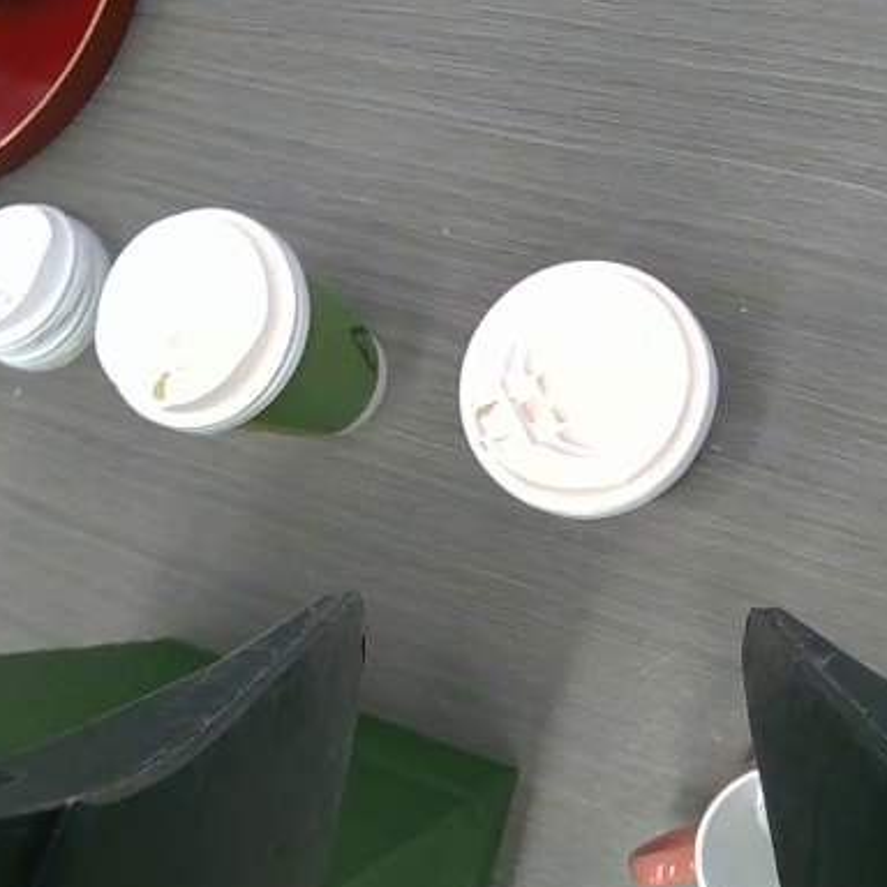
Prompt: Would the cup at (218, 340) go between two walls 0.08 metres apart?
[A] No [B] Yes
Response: [A]

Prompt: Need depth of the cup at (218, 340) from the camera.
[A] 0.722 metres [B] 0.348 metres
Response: [B]

